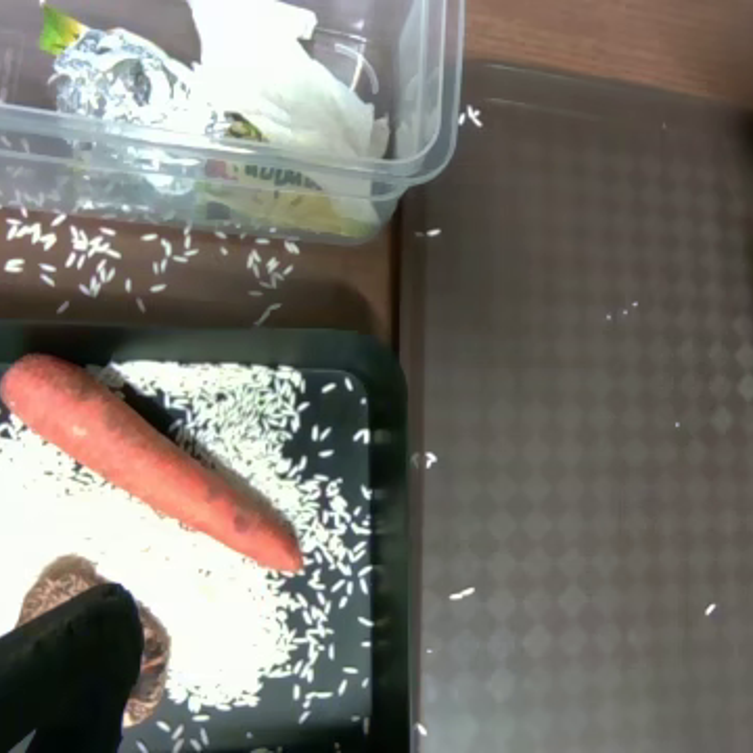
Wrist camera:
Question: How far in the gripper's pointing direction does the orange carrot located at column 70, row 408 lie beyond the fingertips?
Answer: 15.0 cm

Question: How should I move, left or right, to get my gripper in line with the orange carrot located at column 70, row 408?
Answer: Left

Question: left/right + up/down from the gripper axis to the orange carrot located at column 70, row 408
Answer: Left 14.6 cm, then down 5.0 cm

